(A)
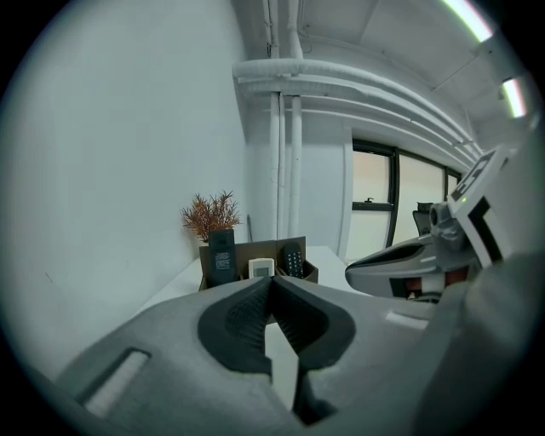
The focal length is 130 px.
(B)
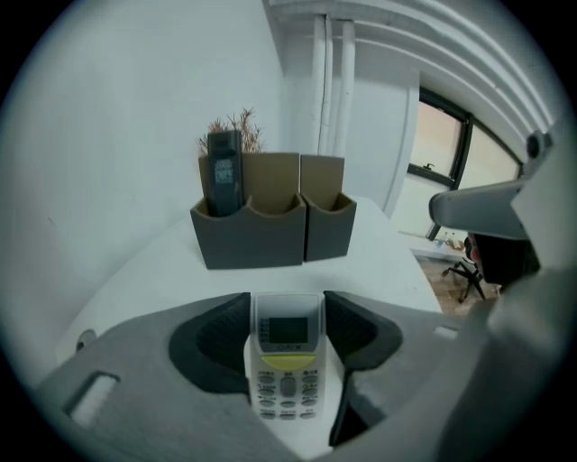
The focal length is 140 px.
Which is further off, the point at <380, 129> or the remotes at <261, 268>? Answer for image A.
the point at <380, 129>
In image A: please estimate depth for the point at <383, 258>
0.117 m
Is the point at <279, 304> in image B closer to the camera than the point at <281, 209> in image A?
yes
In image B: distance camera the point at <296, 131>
1.009 m
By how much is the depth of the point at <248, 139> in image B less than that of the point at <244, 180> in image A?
0.870 m
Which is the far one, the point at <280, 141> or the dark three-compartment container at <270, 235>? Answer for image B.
the point at <280, 141>
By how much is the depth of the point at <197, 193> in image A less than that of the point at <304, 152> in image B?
0.575 m
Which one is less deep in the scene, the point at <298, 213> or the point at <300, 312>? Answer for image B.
the point at <300, 312>
